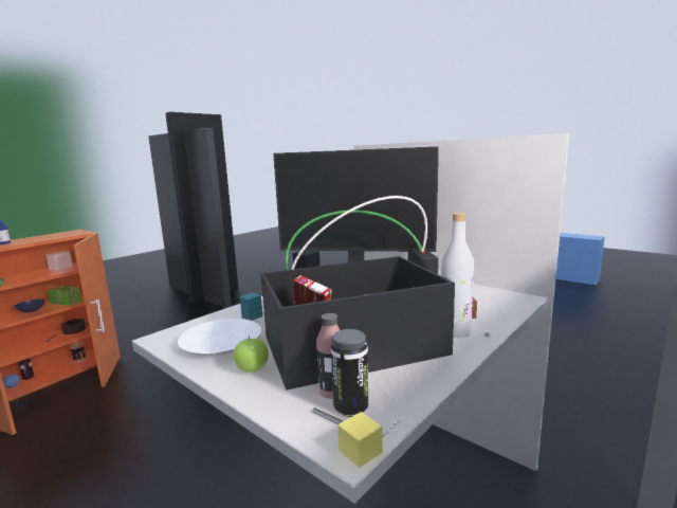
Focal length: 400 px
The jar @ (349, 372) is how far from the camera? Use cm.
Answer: 67 centimetres.
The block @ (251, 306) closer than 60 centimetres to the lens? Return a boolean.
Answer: False
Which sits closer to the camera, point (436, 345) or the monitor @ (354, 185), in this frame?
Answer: Point (436, 345).
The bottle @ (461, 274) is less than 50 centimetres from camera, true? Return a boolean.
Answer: False
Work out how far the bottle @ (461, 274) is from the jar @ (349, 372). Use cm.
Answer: 41 centimetres.
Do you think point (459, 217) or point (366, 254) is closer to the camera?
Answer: Point (459, 217).
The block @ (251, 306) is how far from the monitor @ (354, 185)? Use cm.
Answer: 52 centimetres.
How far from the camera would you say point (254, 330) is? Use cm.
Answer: 103 centimetres.
